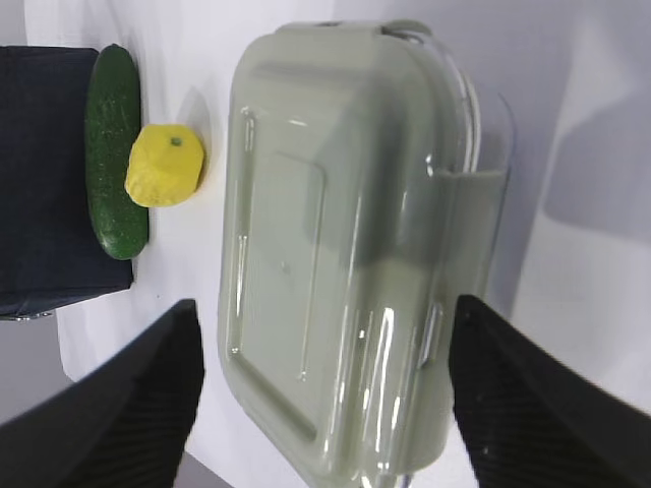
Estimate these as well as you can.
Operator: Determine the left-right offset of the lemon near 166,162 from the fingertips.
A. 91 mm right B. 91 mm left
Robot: B.
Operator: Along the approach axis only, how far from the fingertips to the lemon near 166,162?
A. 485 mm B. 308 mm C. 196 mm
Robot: C.
